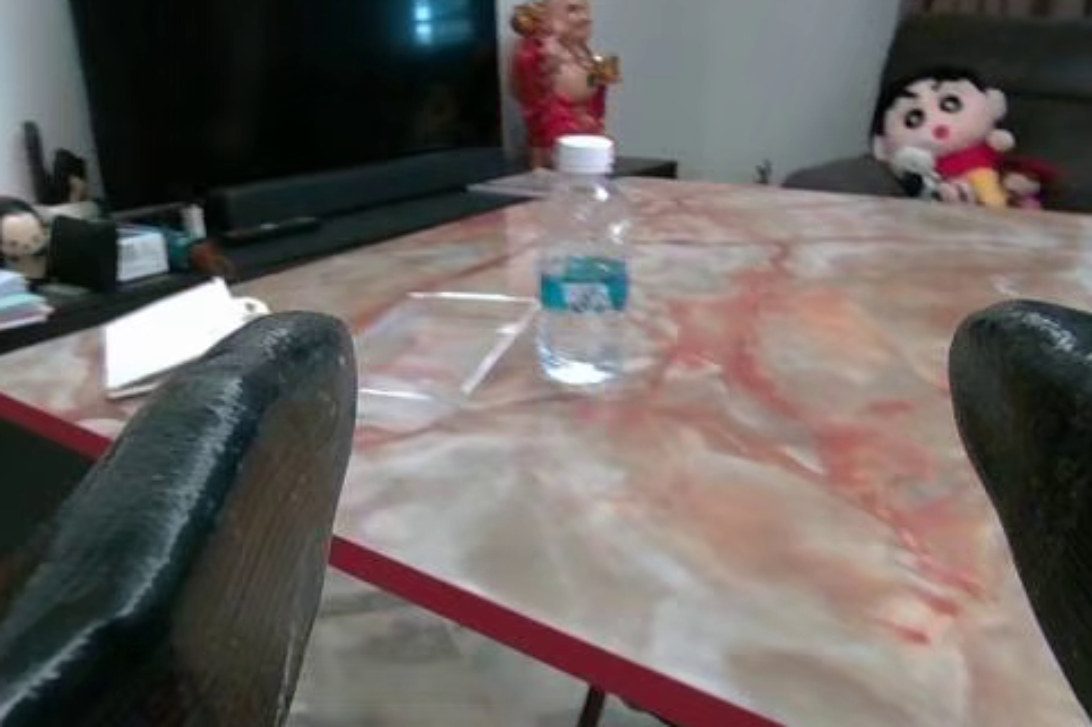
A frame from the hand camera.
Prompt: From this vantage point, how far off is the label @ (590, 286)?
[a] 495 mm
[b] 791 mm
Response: a

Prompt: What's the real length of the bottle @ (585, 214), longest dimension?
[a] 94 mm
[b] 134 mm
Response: b

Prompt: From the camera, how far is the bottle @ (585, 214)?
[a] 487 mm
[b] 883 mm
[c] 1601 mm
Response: a

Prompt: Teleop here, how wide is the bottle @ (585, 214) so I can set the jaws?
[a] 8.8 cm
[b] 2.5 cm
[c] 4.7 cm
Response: c

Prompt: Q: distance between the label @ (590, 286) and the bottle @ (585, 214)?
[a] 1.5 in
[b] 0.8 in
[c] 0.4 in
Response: a

